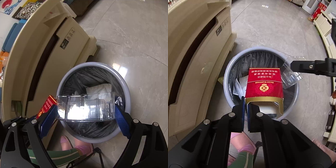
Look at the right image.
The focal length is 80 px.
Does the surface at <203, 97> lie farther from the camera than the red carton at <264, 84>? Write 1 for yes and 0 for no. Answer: 1
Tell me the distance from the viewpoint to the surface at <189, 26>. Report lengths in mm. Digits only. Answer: 109
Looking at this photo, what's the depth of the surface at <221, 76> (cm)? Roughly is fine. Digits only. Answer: 45
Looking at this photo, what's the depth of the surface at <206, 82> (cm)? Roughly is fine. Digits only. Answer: 32
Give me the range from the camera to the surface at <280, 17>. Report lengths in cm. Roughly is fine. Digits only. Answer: 70
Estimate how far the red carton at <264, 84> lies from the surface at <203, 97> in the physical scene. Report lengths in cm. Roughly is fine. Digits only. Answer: 33
